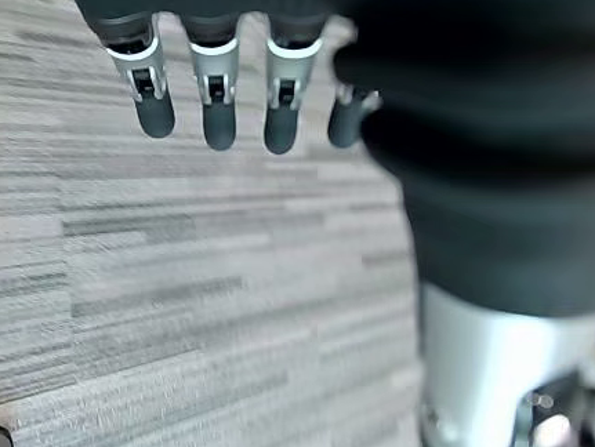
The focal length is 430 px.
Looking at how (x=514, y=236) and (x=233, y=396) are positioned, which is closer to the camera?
(x=514, y=236)

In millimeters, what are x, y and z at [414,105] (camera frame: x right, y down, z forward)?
(17, -17, 63)

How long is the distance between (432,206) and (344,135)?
0.07 metres

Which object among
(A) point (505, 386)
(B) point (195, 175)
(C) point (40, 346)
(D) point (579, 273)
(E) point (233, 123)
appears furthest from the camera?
(B) point (195, 175)

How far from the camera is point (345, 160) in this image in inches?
35.18

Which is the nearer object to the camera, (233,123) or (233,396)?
(233,123)

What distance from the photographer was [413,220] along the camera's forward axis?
0.262 ft

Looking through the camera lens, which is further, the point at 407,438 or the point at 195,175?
the point at 407,438

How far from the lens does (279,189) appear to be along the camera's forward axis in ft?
2.56

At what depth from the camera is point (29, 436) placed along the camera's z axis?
20.89 inches

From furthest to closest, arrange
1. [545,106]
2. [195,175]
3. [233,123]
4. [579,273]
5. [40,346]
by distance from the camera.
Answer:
[195,175], [40,346], [233,123], [579,273], [545,106]

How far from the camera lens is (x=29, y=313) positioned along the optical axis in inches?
20.95

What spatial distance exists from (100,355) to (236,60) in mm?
558

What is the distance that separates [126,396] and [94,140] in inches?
14.24

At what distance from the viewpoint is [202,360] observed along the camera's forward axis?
0.68m

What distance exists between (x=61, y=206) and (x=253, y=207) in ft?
0.99

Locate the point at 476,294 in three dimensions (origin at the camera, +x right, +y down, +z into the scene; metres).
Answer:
(0.034, 0.013, 0.083)

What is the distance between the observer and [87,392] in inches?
22.56

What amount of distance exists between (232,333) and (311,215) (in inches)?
10.41

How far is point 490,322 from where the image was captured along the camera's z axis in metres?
0.09

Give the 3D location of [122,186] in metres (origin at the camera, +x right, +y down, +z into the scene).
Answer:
(-0.251, -0.052, 0.604)

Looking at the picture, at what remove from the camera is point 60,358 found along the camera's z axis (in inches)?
21.78

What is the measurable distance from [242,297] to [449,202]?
0.68 metres
